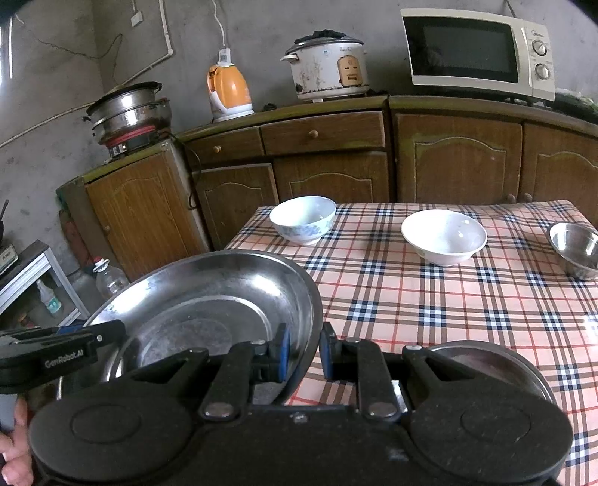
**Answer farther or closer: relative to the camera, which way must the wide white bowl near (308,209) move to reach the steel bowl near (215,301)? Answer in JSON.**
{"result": "closer"}

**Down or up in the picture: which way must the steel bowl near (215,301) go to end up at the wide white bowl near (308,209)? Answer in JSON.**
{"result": "up"}

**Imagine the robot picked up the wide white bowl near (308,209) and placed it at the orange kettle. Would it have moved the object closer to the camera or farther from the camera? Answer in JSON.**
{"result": "farther"}

